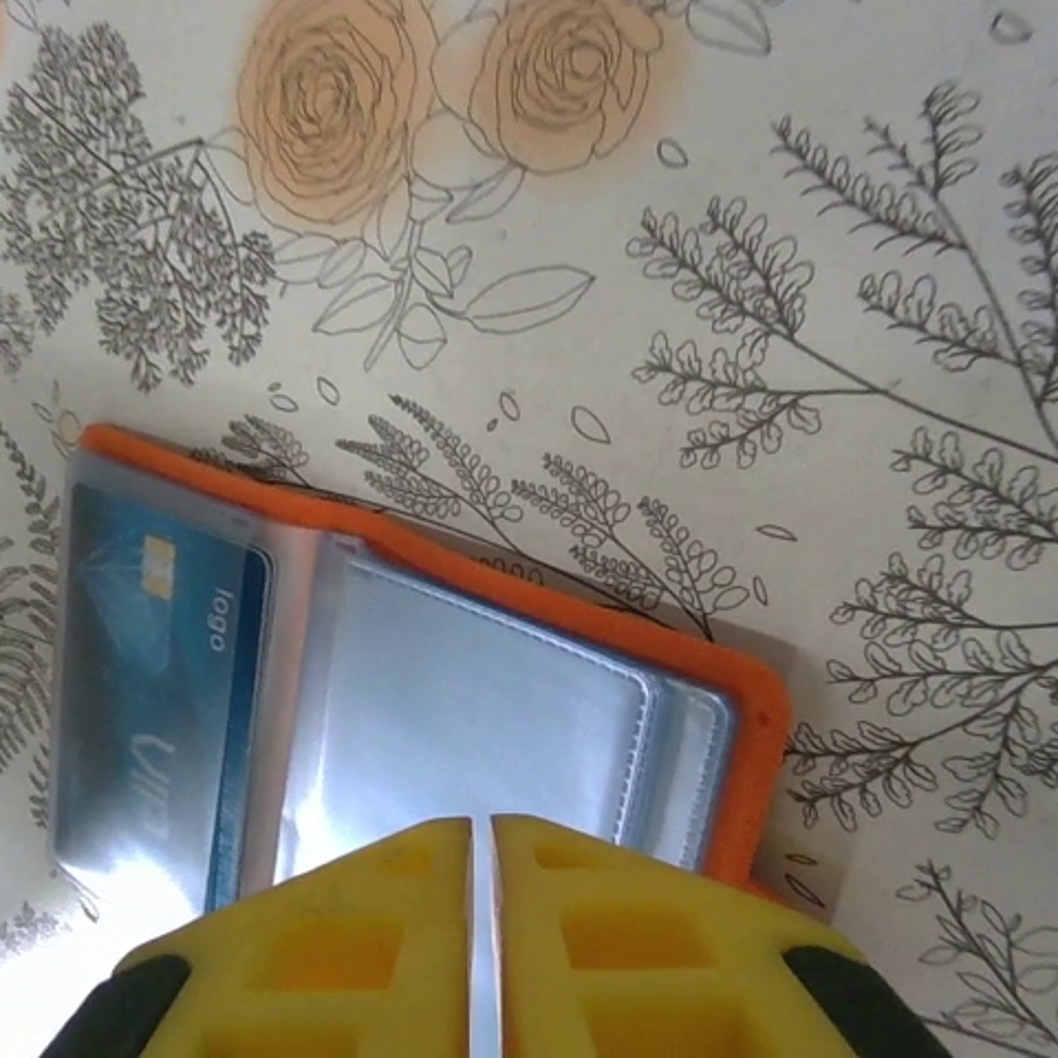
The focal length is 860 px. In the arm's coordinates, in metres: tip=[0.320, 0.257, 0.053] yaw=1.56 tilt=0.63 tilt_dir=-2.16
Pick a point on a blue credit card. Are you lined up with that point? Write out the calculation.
Blue credit card: pixel (168, 596)
Going straight down, the gripper lands at: (588, 769)
Gap right in the picture ≈ -0.082 m
Gap up in the picture ≈ 0.017 m
Picture right, in the arm's axes = (cos(yaw), sin(yaw)) = (cos(1.56), sin(1.56)) = (0.011, 1.000)
Picture up, in the arm's axes = (-sin(yaw), cos(yaw)) = (-1.000, 0.011)
Move = gap right × picture right + gap up × picture up = -0.082 × (0.011, 1.000) + 0.017 × (-1.000, 0.011) = (-0.018, -0.082) m
Target = tip + move = (0.320, 0.257) + (-0.018, -0.082) = (0.302, 0.175) m
Distance to move = √((-0.018)² + (-0.082)²) = 0.084 m
Lined up (within 0.02 m)? 0.084 ≥ 0.02, so no
